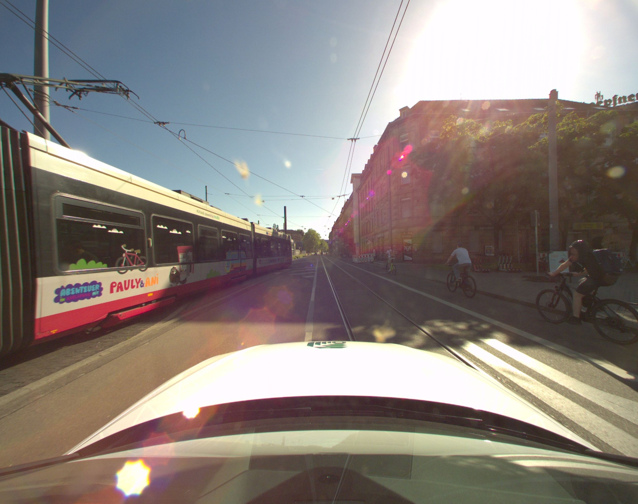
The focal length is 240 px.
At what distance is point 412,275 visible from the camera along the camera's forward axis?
1459cm

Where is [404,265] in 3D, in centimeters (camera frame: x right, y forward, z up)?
(770, 2279, -138)

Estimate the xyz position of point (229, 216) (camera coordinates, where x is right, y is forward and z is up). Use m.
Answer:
(-4.16, 10.58, 1.48)

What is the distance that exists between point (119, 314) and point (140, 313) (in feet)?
2.16

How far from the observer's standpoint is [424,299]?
7.38 m

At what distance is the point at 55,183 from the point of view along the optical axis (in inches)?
144

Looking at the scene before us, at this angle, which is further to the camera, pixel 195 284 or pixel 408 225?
pixel 408 225

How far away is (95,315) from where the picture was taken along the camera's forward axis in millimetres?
4225

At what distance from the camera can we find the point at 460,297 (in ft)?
25.2

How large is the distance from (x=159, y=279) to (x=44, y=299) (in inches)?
92.9

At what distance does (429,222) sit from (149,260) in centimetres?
2476

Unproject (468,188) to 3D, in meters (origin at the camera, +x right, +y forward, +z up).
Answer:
(10.49, 17.29, 4.43)

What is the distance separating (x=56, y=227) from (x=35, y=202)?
398 mm

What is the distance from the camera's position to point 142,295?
17.4 feet

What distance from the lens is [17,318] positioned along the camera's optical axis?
321 cm

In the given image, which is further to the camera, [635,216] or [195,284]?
[635,216]

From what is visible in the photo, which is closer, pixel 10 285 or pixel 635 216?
pixel 10 285

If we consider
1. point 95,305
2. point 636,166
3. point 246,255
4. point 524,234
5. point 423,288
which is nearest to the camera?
point 95,305

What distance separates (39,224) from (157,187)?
272 cm

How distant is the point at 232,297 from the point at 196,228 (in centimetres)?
254

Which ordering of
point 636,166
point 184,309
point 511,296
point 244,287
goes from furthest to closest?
1. point 636,166
2. point 244,287
3. point 511,296
4. point 184,309

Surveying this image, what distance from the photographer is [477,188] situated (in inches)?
714

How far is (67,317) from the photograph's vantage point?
3.75 metres
